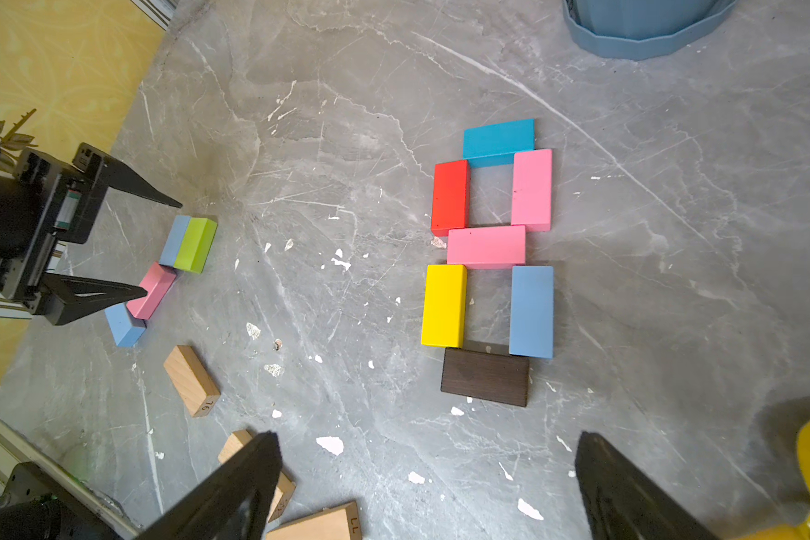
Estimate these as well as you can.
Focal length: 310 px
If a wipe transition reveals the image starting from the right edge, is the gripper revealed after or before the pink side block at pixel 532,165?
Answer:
after
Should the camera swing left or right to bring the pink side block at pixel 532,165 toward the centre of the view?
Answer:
right
